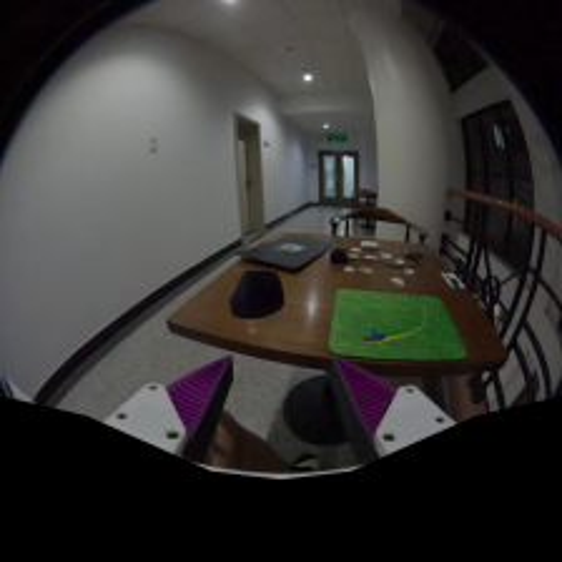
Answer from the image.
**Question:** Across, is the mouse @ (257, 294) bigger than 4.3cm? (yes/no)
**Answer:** yes

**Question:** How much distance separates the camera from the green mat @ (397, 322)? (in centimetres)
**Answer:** ~36.4cm

